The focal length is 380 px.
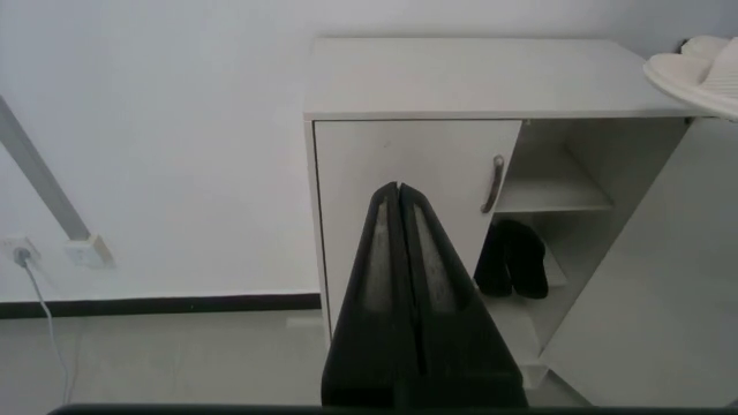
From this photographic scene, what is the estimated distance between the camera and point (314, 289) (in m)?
1.067

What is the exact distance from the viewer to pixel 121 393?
95.3 centimetres

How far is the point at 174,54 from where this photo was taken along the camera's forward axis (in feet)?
2.074

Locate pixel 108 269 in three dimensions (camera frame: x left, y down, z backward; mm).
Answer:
(670, 147, -970)

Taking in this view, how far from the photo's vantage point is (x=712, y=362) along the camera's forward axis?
598 mm

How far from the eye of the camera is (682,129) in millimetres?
501

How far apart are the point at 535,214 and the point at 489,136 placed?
0.542m

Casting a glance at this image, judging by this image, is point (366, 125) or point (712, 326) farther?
point (712, 326)

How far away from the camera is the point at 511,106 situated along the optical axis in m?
0.434

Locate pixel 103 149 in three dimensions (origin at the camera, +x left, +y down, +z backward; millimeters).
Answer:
(523, -125, -741)

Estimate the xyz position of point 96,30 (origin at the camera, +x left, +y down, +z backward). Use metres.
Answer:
(0.437, -0.293, -0.603)

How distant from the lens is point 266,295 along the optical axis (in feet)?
3.508

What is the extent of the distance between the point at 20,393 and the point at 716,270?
4.868ft

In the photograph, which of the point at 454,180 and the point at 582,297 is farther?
the point at 582,297

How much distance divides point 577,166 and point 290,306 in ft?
2.699

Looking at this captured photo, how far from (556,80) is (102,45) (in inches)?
27.77

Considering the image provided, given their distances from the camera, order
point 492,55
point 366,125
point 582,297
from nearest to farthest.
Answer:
point 366,125 < point 492,55 < point 582,297

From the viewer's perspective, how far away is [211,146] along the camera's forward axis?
2.461ft

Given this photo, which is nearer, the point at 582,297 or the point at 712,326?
the point at 712,326

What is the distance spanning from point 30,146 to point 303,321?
2.436 feet

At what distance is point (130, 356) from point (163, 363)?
0.097m

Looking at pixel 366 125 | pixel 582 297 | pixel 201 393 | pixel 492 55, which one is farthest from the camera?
pixel 201 393

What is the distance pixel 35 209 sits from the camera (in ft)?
2.730
